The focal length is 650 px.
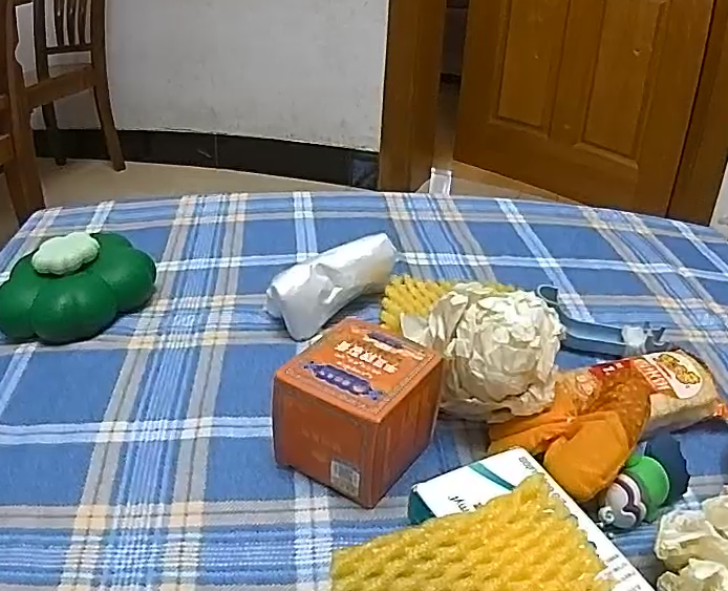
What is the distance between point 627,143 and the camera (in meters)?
1.87

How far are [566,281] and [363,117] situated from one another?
1.64 m

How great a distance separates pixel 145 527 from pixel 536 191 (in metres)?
2.02

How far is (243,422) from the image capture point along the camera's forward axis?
267mm

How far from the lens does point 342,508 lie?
227 millimetres

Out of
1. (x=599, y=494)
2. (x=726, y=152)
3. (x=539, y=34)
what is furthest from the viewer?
(x=539, y=34)

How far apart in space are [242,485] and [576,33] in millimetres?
1977

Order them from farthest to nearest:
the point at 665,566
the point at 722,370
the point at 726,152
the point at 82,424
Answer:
the point at 726,152
the point at 722,370
the point at 82,424
the point at 665,566

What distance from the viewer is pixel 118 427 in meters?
0.26

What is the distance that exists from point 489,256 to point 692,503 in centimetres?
21.5

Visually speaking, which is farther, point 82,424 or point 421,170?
point 421,170

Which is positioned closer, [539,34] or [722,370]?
[722,370]

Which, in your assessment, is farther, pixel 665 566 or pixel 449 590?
pixel 665 566

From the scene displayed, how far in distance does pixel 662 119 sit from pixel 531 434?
1835 mm

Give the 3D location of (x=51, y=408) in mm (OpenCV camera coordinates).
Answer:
(-144, 46, 271)

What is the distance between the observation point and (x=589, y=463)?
0.22 meters

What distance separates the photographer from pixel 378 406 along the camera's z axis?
0.21 metres

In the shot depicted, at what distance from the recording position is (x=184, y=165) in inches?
87.16

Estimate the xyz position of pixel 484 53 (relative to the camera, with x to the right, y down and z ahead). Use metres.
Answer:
(0.389, -0.837, 2.060)

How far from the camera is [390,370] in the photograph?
228 mm

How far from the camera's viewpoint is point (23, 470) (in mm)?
238

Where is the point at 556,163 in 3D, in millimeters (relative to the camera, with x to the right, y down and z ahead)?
(620, -457, 2044)

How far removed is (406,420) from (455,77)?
2.38m
